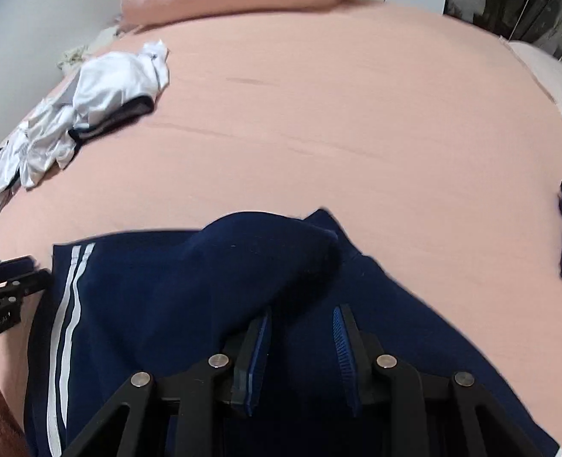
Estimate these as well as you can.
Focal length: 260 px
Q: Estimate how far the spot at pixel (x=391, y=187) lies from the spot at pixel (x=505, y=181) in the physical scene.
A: 14.5 centimeters
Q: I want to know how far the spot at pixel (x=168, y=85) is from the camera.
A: 36.1 centimeters
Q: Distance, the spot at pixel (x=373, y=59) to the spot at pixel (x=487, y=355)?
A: 42.4 centimeters
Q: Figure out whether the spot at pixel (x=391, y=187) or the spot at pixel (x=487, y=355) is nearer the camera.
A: The spot at pixel (x=487, y=355)
